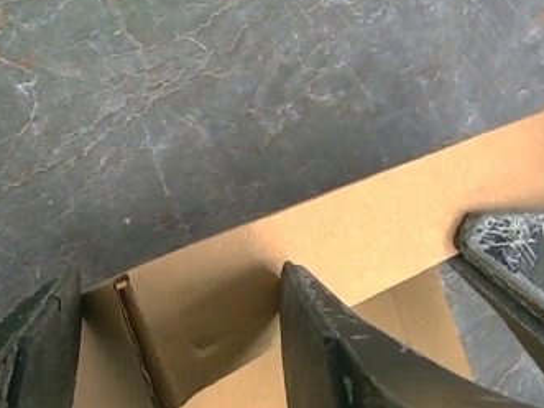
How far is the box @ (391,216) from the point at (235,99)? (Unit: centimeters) 15.0 cm
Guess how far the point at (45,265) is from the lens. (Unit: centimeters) 24.5 cm
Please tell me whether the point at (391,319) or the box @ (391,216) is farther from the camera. The point at (391,319)
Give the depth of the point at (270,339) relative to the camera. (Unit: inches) 6.0 in
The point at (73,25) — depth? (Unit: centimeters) 26.6 cm
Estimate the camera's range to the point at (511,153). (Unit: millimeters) 199 mm
